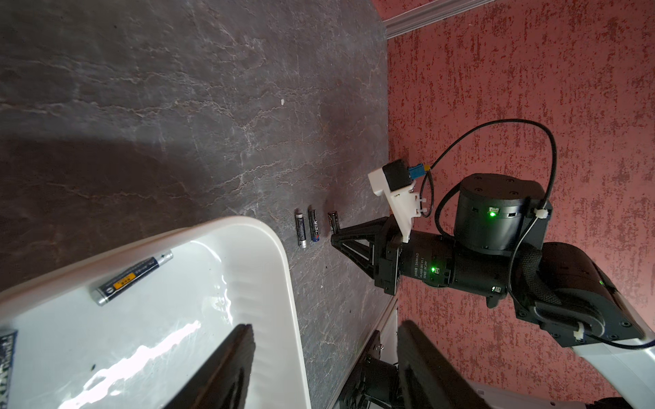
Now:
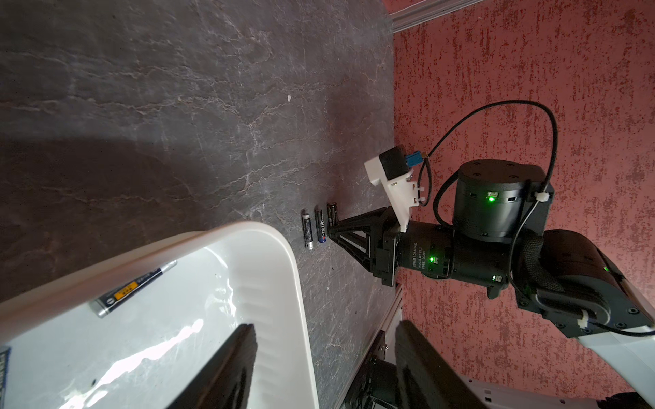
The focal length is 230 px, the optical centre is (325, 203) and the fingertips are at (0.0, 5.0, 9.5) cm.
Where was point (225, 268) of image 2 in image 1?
[219, 262]
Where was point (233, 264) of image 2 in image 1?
[226, 259]
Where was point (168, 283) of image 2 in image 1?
[165, 276]
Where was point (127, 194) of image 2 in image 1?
[126, 191]
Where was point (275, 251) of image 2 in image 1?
[266, 246]
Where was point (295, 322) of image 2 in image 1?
[287, 318]
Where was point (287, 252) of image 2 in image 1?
[278, 247]
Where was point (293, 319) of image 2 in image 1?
[284, 314]
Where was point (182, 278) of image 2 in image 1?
[178, 272]
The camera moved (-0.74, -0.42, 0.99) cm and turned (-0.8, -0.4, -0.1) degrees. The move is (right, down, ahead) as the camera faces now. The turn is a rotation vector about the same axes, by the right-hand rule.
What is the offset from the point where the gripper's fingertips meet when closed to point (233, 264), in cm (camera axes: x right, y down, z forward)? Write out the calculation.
In image 1: (226, 259)
Lens distortion: small
With the camera's turn undone = (226, 259) rotated by (0.8, 0.4, 0.1) degrees = (228, 255)
Parallax in y = 255 - 264 = -9 px, too small to triangulate
Estimated depth ≈ 18.5 cm
Right of the camera ≈ -7.4 cm
Down from the camera ≈ 4.6 cm
Offset = (right, down, depth) - fingertips = (-7.4, 4.6, 18.5) - (0.0, 5.0, 9.5) = (-7.4, -0.4, 9.0) cm
Between the fingers? no
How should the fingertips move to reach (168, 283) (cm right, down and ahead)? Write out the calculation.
In image 1: (165, 276)
Lens distortion: small
With the camera's turn undone = (165, 276) rotated by (0.8, 0.4, 0.1) degrees = (168, 272)
Parallax in y = 272 - 283 = -11 px
Pixels from centre = 272 - 203 = 69 px
Depth = (focal length × move down - pixels from centre × move ahead) / parallax = (230 × (-0.42) - 69 × 0.99) / (-11) = (-96.6 - 68.31) / (-11) = -164.91 / (-11) = 15.0 cm
Right of the camera ≈ -10.2 cm
Down from the camera ≈ 4.9 cm
Offset = (right, down, depth) - fingertips = (-10.2, 4.9, 15.0) - (0.0, 5.0, 9.5) = (-10.2, -0.1, 5.5) cm
Between the fingers? no
